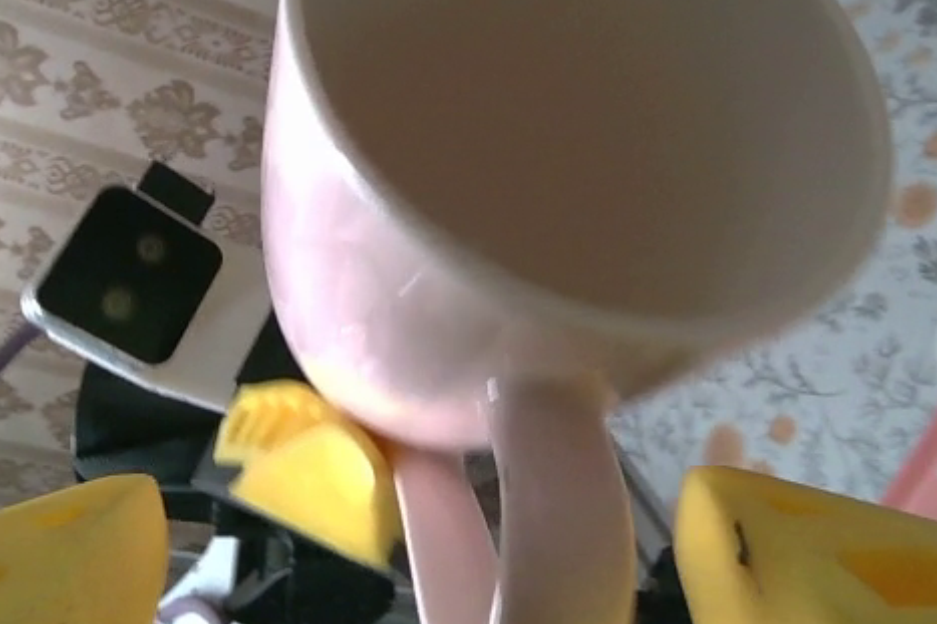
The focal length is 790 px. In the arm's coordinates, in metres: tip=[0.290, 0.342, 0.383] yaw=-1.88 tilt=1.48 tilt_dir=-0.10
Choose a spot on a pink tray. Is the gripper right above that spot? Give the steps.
Pink tray: at (919, 490)
Going straight down, the gripper lands: right of the image
Offset right in the image ≈ -0.148 m
Offset up in the image ≈ 0.175 m
Image right, in the arm's axes = (cos(yaw), sin(yaw)) = (cos(-1.88), sin(-1.88)) = (-0.304, -0.953)
Image up, in the arm's axes = (-sin(yaw), cos(yaw)) = (0.953, -0.304)
Move = offset right × image right + offset up × image up = -0.148 × (-0.304, -0.953) + 0.175 × (0.953, -0.304) = (0.212, 0.088) m
Target = tip + move = (0.290, 0.342) + (0.212, 0.088) = (0.502, 0.430) m
Distance to move = √(0.212² + 0.088²) = 0.230 m
Lined up (within 0.02 m)? 0.230 ≥ 0.02, so no
